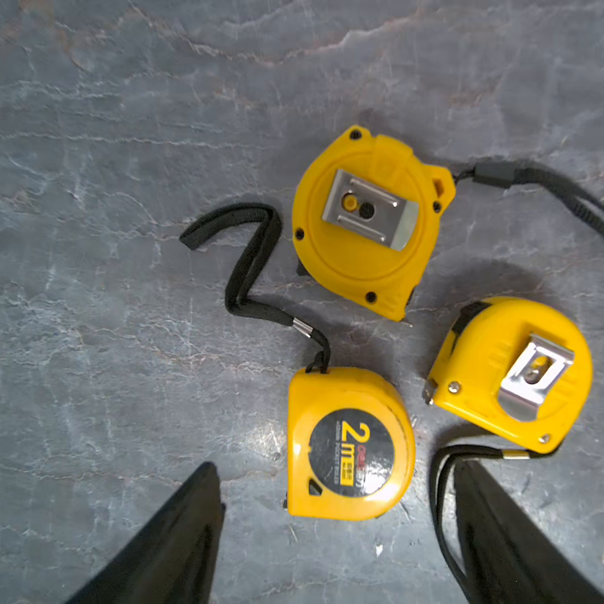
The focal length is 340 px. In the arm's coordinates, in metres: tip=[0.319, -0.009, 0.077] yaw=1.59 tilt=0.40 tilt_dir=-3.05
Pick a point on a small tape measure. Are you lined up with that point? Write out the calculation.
Small tape measure: at (349, 429)
Spot straight below the gripper: (335, 416)
Gap right in the image ~ 0.006 m
Gap up in the image ~ -0.005 m
Image right, in the arm's axes = (cos(yaw), sin(yaw)) = (cos(1.59), sin(1.59)) = (-0.019, 1.000)
Image up, in the arm's axes = (-sin(yaw), cos(yaw)) = (-1.000, -0.019)
Move = gap right * image right + gap up * image up = 0.006 * (-0.019, 1.000) + (-0.005) * (-1.000, -0.019) = (0.005, 0.006) m
Goal = tip + move = (0.319, -0.009) + (0.005, 0.006) = (0.324, -0.003) m
Distance to move = sqrt(0.005**2 + 0.006**2) = 0.008 m
Lined up (within 0.02 m)? 0.008 < 0.02, so yes
